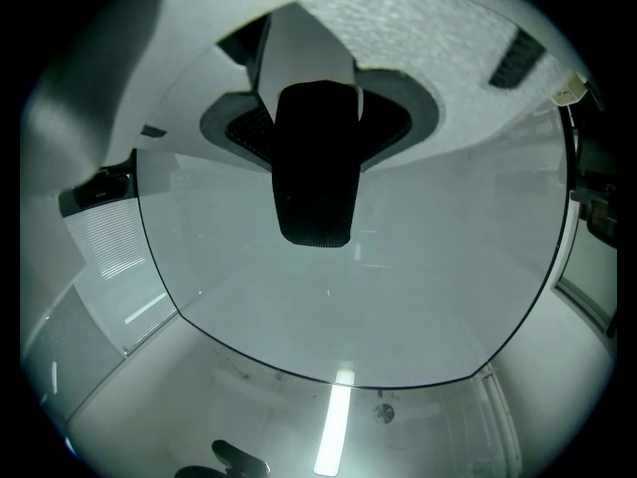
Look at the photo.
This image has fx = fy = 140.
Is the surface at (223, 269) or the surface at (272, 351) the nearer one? The surface at (223, 269)
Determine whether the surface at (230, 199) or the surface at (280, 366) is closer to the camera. The surface at (230, 199)
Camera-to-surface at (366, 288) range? Approx. 175 mm
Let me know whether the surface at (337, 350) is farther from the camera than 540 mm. No
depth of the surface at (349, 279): Approx. 178 mm
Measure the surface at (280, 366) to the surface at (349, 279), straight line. Approx. 369 mm
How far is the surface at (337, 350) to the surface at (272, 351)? Approx. 180 mm
